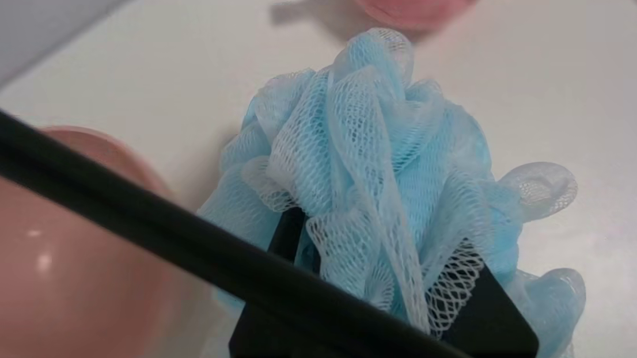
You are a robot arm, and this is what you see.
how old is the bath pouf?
can't tell from the photo
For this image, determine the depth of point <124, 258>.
Point <124, 258> sits about 253 mm away.
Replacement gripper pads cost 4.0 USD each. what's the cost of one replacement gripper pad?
4.0 USD
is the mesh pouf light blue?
yes, light blue
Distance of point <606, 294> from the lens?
Depth: 220 mm.
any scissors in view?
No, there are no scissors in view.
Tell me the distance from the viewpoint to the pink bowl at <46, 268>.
The depth is 255 mm.
